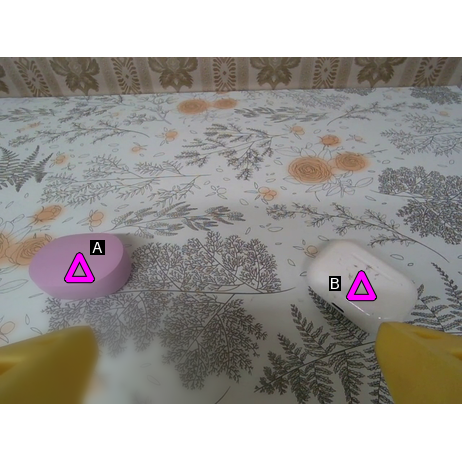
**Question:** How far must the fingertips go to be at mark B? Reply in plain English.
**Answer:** My estimate: 10.3 cm.

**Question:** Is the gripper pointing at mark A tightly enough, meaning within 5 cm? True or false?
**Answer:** false

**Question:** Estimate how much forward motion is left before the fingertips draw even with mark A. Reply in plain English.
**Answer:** Close to 7.9 cm.

